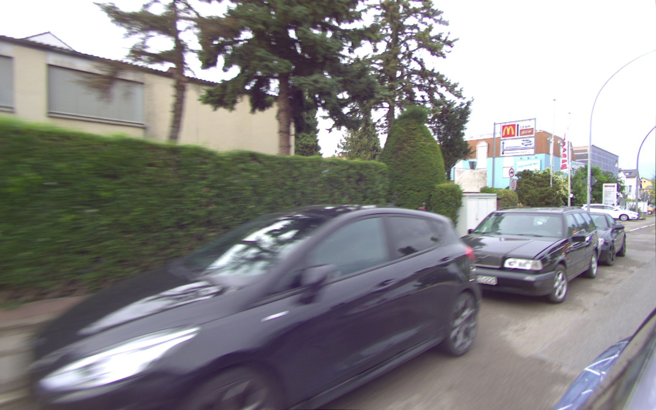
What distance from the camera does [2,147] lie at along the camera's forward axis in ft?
12.4

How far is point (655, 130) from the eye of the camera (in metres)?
33.1

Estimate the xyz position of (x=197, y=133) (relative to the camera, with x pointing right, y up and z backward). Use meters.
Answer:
(-5.41, 2.78, -14.56)

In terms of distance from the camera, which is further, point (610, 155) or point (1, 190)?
point (610, 155)

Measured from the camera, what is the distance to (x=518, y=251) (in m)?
5.01

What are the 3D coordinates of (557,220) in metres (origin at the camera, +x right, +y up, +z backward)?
(4.54, -0.37, -6.59)

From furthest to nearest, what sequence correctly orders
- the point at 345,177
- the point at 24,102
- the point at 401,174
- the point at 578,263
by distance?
the point at 24,102 > the point at 401,174 > the point at 345,177 > the point at 578,263

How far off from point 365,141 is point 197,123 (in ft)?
80.0

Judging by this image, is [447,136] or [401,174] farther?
[447,136]

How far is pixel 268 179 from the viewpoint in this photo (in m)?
5.97

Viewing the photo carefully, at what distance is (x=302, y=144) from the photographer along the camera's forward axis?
2331cm

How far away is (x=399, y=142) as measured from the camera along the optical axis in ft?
33.3

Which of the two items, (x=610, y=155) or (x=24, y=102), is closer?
(x=24, y=102)

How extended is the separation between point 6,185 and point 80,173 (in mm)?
692

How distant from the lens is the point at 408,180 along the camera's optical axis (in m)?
9.79

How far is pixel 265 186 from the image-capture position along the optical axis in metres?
5.90

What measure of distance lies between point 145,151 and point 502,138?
1328 centimetres

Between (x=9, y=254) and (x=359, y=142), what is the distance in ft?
116

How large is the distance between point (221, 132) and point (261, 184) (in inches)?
409

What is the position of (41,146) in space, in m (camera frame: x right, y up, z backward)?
(-3.32, 0.62, -4.00)

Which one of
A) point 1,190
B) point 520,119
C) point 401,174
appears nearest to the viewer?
point 1,190

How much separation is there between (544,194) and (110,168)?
78.4 ft

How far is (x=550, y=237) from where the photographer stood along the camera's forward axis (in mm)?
5475
